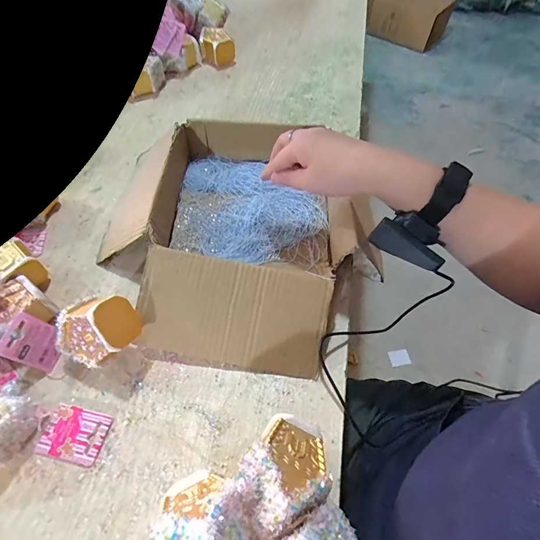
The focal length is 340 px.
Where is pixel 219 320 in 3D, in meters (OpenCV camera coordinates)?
(-0.056, 0.056, 0.378)

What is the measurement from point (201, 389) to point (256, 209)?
24.3 cm

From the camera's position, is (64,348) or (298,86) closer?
(64,348)

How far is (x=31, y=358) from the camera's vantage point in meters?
0.36

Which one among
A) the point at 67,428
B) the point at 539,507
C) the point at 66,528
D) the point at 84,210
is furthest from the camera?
the point at 84,210

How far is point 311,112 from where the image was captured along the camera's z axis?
0.65 m

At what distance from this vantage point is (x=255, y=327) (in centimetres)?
37.8

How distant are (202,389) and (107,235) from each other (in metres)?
0.25

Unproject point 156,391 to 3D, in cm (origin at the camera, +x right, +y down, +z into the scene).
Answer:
(-12.0, 12.9, 36.2)

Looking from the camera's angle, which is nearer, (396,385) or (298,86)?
(396,385)

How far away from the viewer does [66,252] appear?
0.46m

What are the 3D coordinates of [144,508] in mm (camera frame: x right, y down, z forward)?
(-112, 213, 306)

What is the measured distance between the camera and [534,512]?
0.15m

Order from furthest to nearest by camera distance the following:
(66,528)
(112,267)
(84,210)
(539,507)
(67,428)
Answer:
(84,210), (112,267), (67,428), (66,528), (539,507)

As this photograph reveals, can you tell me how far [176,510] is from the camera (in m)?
0.26

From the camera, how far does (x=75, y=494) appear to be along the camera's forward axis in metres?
0.31

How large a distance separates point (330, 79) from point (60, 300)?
0.65 m

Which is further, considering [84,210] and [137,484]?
[84,210]

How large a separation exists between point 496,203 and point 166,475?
397mm

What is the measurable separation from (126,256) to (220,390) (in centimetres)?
22.0

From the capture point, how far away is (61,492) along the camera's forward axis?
0.31 m

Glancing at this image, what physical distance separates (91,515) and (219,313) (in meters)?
0.21

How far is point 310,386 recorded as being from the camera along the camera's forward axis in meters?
0.37
